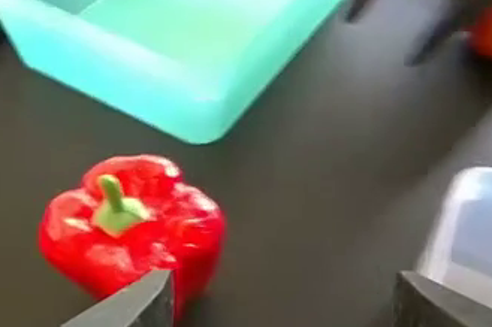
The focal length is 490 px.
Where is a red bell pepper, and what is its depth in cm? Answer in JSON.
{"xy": [132, 226], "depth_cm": 19.6}
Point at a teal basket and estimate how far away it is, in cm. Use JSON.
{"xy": [165, 20], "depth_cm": 39.1}
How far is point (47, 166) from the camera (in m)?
0.298
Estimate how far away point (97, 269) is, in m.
0.191
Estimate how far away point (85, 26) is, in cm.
28.6
